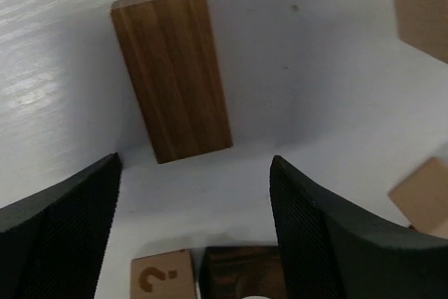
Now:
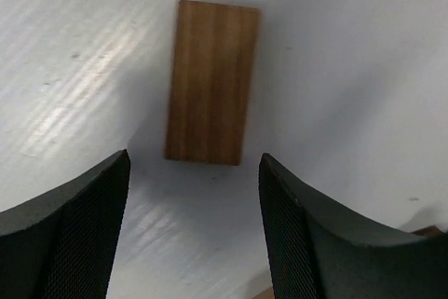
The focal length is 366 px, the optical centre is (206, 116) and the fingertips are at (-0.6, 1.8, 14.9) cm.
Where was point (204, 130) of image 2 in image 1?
[188, 128]
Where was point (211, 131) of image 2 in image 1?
[195, 127]
